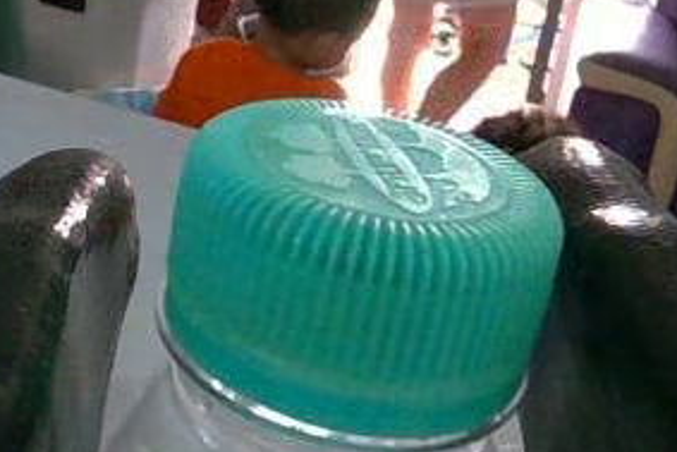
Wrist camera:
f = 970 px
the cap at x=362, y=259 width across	3.1 cm
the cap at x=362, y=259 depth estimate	6.9 cm
